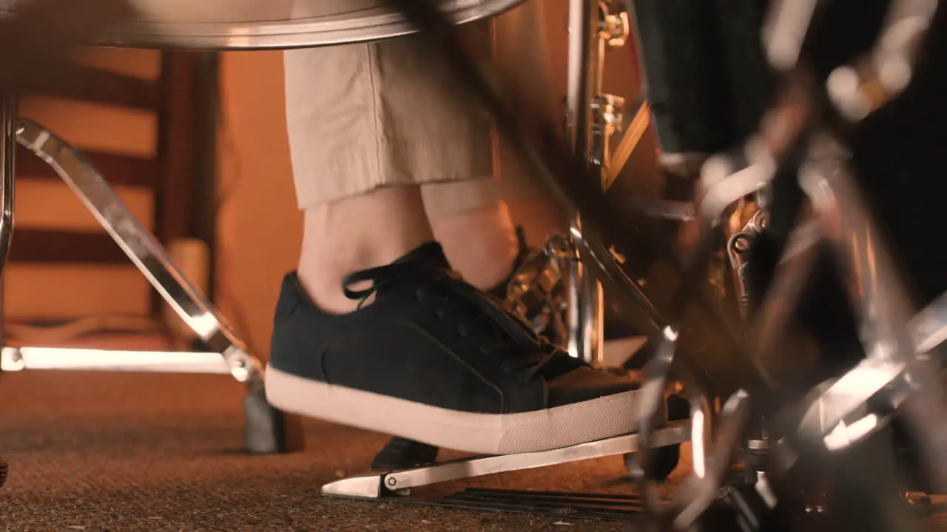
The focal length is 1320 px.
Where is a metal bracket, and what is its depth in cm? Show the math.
Pixel: (496, 465)
Edges: (322, 491), (689, 431)
Size in the image = √((689 - 322)² + (491 - 431)²) = 372 px
Actual size ≈ 25.5 cm
Depth = focal length × actual size / size in the image = 1320 × 25.5 / 372 = 90.5 cm
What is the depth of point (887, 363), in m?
0.71
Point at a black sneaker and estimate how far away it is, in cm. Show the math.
Pixel: (439, 367)
Edges: (274, 330), (635, 410)
Size in the image = √((635 - 274)² + (410 - 330)²) = 370 px
Actual size ≈ 26.0 cm
Depth = focal length × actual size / size in the image = 1320 × 26.0 / 370 = 92.8 cm
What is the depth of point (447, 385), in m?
0.91
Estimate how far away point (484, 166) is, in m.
1.05
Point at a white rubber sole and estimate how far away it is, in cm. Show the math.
Pixel: (456, 421)
Edges: (268, 399), (632, 430)
Size in the image = √((632 - 268)² + (430 - 399)²) = 365 px
Actual size ≈ 25.0 cm
Depth = focal length × actual size / size in the image = 1320 × 25.0 / 365 = 90.4 cm
